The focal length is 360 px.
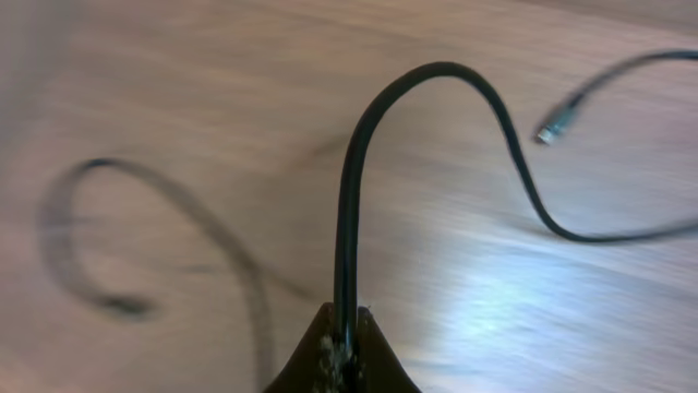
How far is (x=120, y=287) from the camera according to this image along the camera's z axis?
10.53 inches

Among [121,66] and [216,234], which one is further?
[121,66]

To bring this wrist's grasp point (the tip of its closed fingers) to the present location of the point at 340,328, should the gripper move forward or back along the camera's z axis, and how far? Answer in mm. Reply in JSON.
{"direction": "back", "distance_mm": 18}

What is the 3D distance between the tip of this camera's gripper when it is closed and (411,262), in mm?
149

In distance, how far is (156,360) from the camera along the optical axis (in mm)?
254

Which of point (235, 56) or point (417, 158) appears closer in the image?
point (417, 158)

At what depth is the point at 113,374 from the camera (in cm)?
25.7

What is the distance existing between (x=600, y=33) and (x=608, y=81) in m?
0.036

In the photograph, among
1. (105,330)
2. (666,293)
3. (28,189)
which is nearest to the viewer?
(666,293)

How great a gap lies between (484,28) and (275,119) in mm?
168

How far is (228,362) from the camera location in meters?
0.246

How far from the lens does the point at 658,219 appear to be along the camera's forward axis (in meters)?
0.220

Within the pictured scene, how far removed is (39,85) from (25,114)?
0.028 m

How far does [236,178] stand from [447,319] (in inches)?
7.09

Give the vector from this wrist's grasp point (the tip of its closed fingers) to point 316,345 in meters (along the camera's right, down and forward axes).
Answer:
(-0.006, -0.005, -0.026)

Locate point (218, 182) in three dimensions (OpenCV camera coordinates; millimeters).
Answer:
(-100, -11, 269)

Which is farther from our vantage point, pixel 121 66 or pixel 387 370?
pixel 121 66

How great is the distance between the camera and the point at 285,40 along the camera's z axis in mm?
281

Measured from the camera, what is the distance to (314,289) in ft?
0.802

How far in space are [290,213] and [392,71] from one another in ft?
0.422

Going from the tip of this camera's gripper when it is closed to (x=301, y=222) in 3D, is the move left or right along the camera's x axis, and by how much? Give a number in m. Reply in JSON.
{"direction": "left", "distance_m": 0.034}

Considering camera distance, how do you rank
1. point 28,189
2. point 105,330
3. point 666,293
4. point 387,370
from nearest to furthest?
point 387,370 < point 666,293 < point 105,330 < point 28,189

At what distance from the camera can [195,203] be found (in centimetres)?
26.9

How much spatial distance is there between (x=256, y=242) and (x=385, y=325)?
10.7 cm

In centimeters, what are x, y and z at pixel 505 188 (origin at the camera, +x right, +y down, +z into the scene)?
(10.4, -0.6, 23.7)

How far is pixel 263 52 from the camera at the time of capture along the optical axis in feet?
0.925

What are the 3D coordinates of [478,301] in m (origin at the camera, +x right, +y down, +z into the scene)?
(0.083, 0.067, 0.228)
